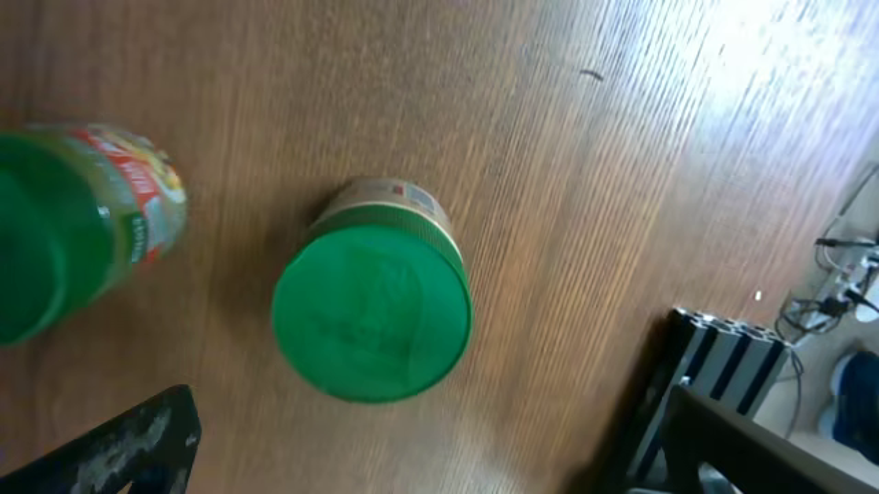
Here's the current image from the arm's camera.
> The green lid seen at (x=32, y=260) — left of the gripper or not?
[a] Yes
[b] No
[a] Yes
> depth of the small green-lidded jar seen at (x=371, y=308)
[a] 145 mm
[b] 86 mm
[a] 145 mm
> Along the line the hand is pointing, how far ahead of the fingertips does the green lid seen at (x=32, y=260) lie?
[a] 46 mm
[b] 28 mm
[a] 46 mm
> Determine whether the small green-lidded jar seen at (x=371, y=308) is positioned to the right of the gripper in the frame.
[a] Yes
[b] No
[b] No
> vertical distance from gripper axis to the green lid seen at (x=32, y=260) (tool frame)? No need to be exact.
12 mm up.
